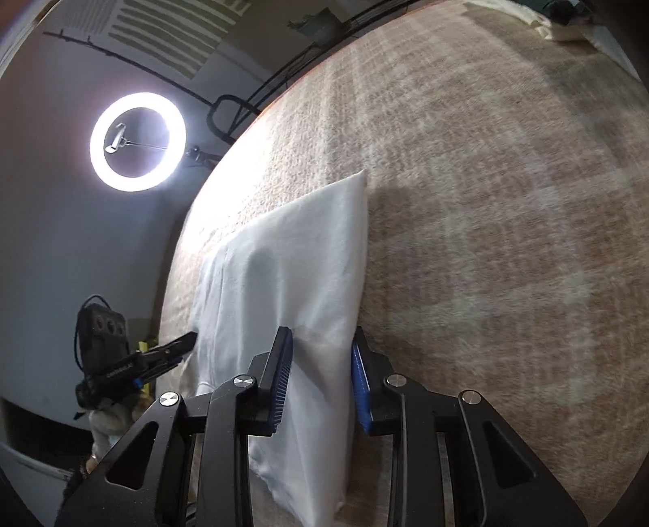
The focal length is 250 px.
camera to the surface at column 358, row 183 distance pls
13.1 centimetres.
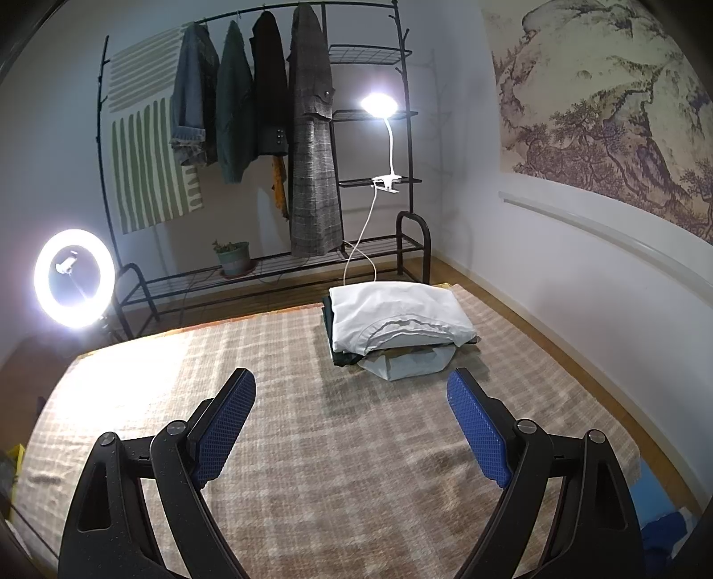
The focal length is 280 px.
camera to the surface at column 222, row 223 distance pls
134.6 centimetres.
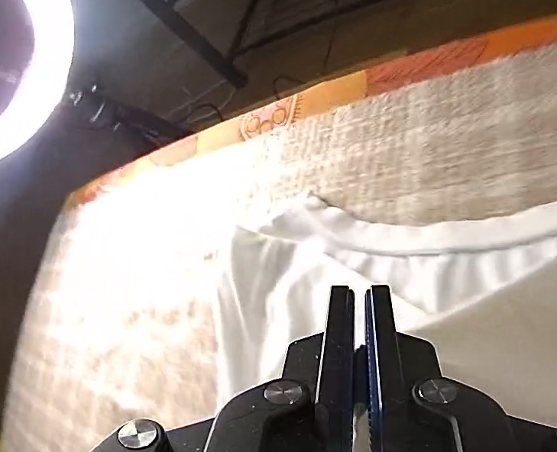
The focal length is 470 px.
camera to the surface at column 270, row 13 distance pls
100.6 centimetres.
